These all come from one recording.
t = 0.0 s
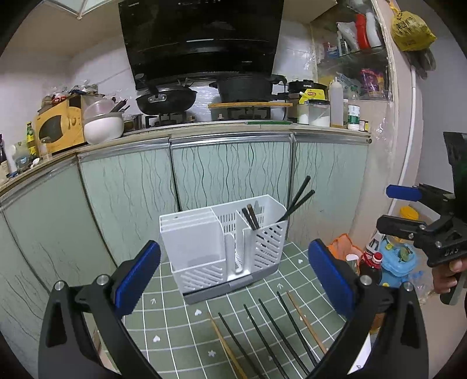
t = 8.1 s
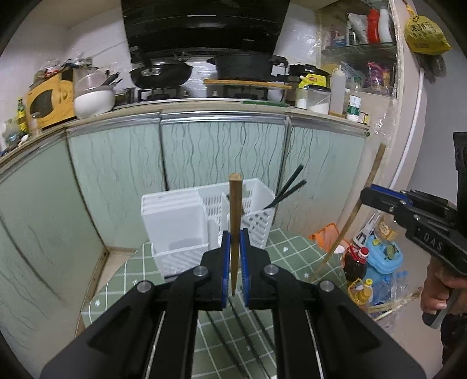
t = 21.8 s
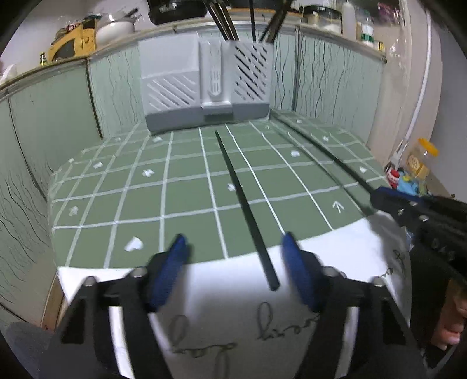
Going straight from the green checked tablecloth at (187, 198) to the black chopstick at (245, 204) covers 55 mm.
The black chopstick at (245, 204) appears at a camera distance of 162 mm.
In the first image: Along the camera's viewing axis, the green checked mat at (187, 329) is 268 mm out.
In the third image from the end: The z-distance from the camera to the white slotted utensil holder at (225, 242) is 315 mm.
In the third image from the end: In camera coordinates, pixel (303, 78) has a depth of 1021 mm.
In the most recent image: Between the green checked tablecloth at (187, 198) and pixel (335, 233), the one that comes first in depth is pixel (335, 233).
